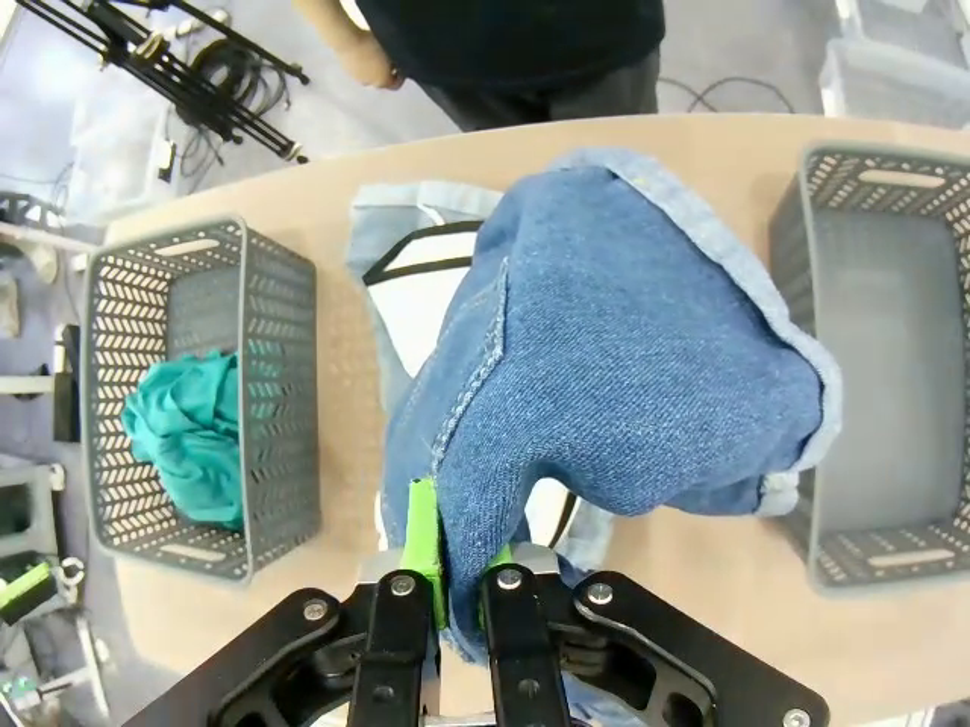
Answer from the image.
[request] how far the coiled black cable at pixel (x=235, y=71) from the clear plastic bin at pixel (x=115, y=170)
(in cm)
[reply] 60.8 cm
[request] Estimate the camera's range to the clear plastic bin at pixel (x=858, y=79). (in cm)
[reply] 102.0 cm
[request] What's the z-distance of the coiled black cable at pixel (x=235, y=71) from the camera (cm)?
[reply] 157.5 cm
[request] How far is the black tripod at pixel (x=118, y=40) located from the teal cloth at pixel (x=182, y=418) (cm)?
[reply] 110.9 cm
